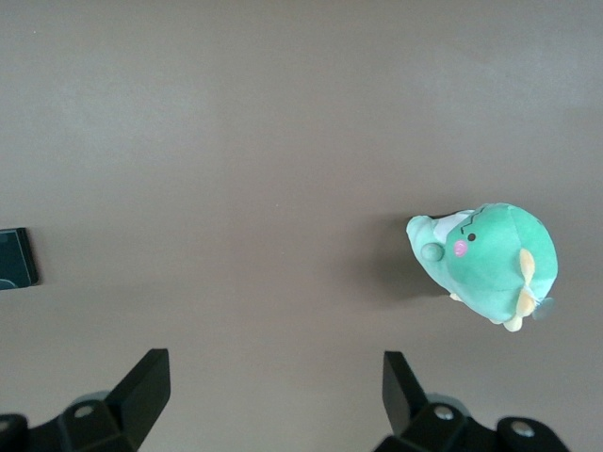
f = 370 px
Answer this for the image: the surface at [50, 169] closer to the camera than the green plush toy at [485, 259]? no
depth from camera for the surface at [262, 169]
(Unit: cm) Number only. 49.6
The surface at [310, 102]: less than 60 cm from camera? yes
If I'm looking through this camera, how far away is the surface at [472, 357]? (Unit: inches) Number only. 22.5
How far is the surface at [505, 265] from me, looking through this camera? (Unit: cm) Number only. 34.8
